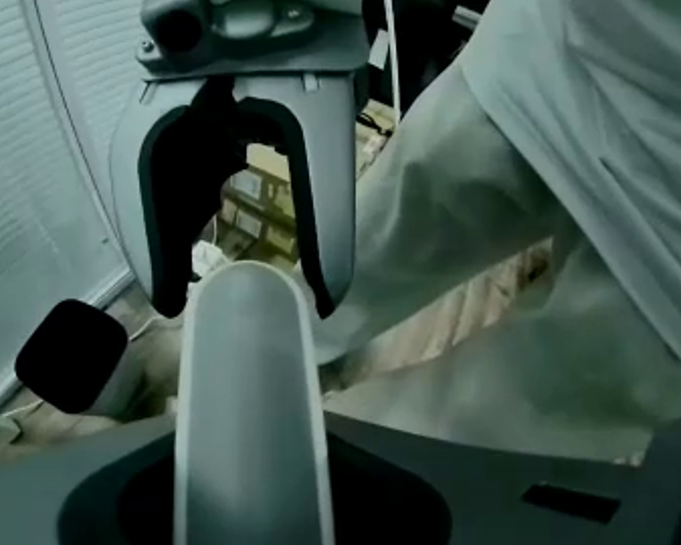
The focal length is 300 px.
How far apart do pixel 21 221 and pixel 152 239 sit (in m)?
0.643

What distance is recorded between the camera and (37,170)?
0.392 m

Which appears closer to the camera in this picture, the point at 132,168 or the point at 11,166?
the point at 132,168

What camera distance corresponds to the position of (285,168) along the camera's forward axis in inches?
29.83

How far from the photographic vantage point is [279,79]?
0.355 feet

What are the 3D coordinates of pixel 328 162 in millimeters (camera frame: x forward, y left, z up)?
(111, 3, 41)

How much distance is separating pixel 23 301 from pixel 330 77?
2.795 feet

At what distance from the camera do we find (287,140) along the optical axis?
11.2 centimetres

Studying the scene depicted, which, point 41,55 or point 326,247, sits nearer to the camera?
point 326,247

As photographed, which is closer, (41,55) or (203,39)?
(203,39)

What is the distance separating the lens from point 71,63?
347 millimetres

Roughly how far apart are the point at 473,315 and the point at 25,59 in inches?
54.94

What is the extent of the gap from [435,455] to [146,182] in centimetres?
14.0

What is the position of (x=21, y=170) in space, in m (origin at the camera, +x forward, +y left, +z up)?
(0.357, 0.594, 0.197)

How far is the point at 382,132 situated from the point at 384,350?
72.6cm

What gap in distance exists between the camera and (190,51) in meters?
0.095

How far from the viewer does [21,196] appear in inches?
14.99

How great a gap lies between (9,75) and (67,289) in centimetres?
56.6

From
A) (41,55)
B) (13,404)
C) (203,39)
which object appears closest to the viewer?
(203,39)

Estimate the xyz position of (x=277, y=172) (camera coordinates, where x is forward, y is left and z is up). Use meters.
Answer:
(0.745, 0.153, 0.258)

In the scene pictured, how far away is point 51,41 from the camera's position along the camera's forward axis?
0.941ft

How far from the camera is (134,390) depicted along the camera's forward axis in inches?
26.65

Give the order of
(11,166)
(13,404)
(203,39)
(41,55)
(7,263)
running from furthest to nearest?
(13,404)
(7,263)
(11,166)
(41,55)
(203,39)
